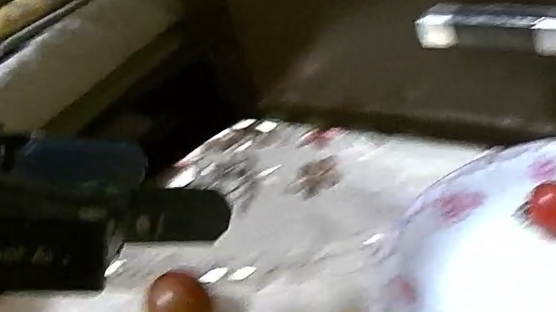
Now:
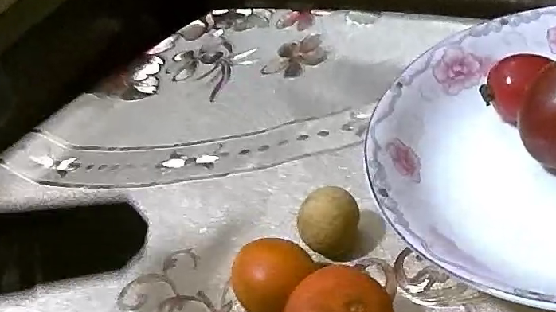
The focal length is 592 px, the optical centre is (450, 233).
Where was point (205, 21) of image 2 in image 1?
[229, 133]
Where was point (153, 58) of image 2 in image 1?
[185, 168]
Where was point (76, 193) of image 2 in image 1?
[125, 298]
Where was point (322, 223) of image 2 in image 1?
out of view
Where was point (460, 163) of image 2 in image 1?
[454, 290]
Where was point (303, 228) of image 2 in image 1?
out of view
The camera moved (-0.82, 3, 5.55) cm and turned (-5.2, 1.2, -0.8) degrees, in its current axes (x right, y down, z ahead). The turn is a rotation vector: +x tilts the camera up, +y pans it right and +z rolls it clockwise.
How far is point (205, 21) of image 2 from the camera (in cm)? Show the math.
Same point in image 1: (229, 133)
Lens distortion: too large to triangulate
Depth ≈ 39.6 cm
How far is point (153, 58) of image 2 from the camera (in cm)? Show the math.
Same point in image 1: (185, 168)
Lens distortion: too large to triangulate
Depth ≈ 37.1 cm
